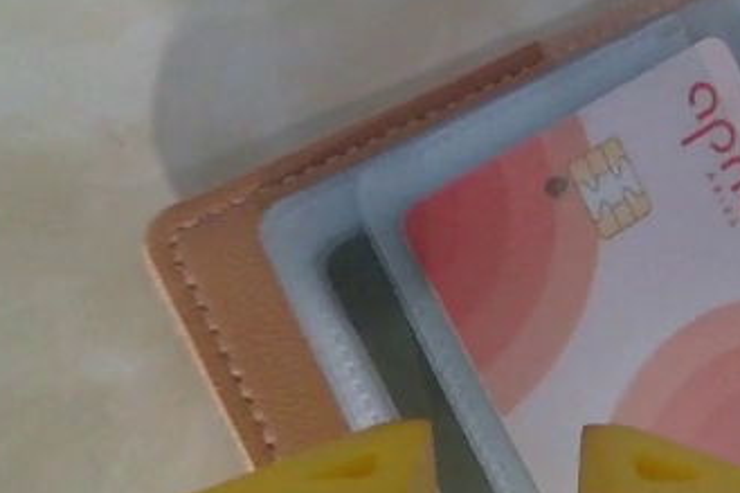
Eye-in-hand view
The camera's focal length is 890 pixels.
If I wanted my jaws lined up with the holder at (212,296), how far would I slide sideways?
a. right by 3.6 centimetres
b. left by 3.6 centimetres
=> b.
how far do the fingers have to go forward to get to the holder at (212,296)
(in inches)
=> 0.7 inches
